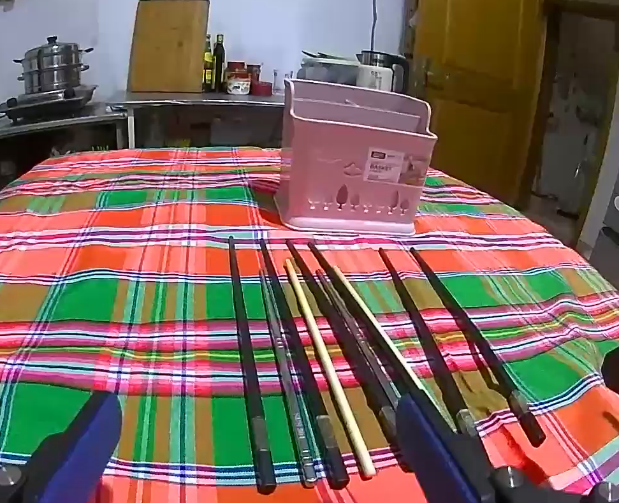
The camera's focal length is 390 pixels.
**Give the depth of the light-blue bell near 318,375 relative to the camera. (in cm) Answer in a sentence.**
The camera can't see the light-blue bell from here.

**Depth estimate for the point at 270,151, please. (in cm) Answer in a sentence.**
It's about 67.5 cm away.

**Find any table. Give the pixel, then the depth in cm.**
7,296, 22.3 cm

**how far apart the point at 273,217 and the point at 36,303
(in cm) Answer in a sentence.**
That's roughly 24.5 cm.

